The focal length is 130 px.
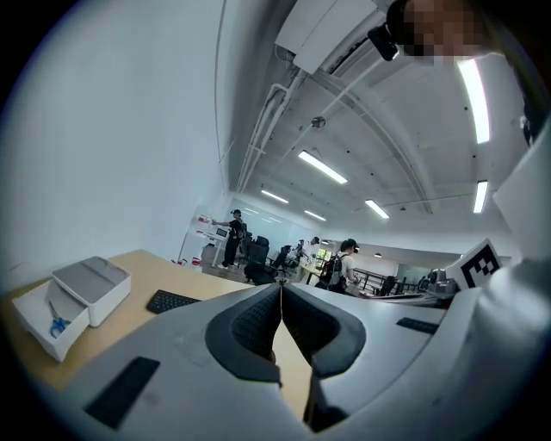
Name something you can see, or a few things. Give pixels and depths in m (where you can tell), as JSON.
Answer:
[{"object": "box", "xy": [47, 319]}, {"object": "keyboard", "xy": [173, 302], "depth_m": 0.388}]

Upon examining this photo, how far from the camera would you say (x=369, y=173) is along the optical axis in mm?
2903

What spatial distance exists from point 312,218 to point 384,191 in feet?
9.343

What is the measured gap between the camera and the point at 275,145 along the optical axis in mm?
3267

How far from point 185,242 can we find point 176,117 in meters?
1.654

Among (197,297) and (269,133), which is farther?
(269,133)

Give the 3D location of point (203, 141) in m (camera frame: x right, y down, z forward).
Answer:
(-0.760, -0.802, 1.111)

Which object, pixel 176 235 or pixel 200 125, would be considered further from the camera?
pixel 176 235

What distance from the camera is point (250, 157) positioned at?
2.618 m

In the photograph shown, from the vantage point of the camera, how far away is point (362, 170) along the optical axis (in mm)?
2913

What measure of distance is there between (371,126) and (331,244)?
4461mm

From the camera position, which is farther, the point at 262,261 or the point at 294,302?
the point at 262,261

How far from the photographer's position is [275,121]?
1.566 m

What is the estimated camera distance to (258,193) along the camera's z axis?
16.082 feet

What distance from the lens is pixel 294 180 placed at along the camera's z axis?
473.3 cm

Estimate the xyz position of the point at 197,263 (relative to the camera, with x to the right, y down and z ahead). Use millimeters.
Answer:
(-1082, 597, 1546)

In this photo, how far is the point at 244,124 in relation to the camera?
7.518 feet

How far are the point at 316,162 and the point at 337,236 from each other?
3.737 metres
